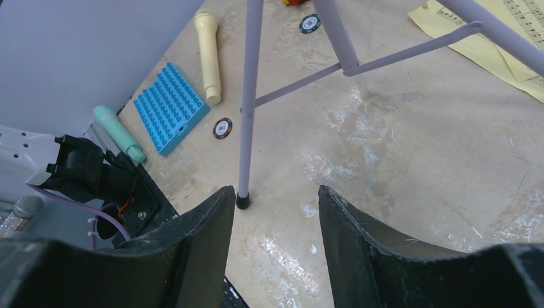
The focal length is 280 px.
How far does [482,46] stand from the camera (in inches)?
12.74

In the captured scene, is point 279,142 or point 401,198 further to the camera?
point 279,142

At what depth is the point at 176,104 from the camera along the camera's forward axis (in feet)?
1.76

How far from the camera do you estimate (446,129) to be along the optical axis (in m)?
0.31

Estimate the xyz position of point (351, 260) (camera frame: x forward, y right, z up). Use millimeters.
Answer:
(90, 24, -33)

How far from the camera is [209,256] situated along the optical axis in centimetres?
9.8

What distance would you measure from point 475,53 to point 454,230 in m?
0.21

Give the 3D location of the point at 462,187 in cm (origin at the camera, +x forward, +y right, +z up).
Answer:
(28.3, 19.1, -3.1)

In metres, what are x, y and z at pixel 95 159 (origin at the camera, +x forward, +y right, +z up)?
(0.442, -0.292, -0.003)

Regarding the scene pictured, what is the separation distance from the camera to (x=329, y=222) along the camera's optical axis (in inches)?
4.72

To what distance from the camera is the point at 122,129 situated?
590 millimetres

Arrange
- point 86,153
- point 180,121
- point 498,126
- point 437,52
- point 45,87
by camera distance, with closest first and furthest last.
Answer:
point 498,126 → point 437,52 → point 86,153 → point 180,121 → point 45,87

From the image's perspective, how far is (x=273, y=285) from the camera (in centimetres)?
33.9

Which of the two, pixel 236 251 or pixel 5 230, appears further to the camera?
pixel 5 230

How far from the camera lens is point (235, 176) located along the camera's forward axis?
43.0cm

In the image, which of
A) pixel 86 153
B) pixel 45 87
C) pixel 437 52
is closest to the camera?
pixel 437 52

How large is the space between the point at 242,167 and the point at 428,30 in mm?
303

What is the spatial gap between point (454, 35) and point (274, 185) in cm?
26.2

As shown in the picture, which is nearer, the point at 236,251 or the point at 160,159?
the point at 236,251

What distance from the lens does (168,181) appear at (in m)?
0.50

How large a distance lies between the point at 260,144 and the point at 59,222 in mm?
515

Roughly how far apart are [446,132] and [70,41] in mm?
727
